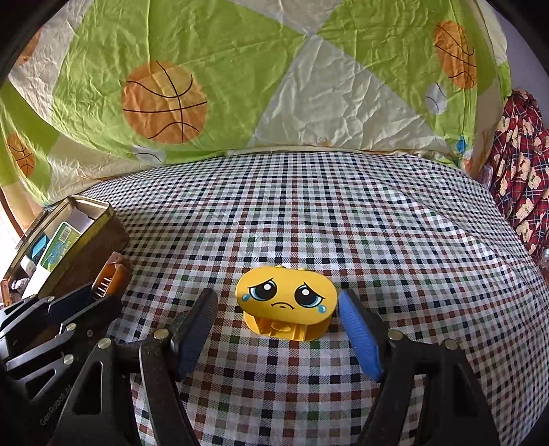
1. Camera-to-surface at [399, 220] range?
approx. 21.1 centimeters
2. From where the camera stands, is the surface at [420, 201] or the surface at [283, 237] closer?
the surface at [283, 237]
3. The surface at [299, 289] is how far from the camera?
approx. 12.4 centimeters
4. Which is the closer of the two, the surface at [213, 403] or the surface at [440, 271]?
the surface at [213, 403]
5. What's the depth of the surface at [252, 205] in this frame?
approx. 24.2 centimeters
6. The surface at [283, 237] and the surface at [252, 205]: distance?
approx. 6.6 centimeters
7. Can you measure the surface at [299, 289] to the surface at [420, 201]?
approx. 22.6 centimeters
